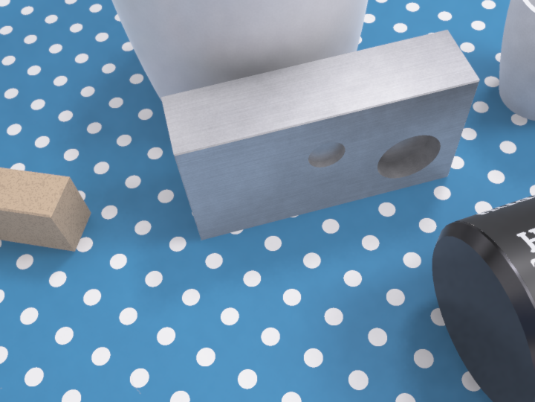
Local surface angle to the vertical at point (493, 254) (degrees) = 42
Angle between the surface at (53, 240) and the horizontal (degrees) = 90
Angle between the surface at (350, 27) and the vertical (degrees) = 4
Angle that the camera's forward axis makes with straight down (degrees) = 33
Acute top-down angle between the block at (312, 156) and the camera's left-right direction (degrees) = 15
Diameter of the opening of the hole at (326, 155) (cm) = 1.6
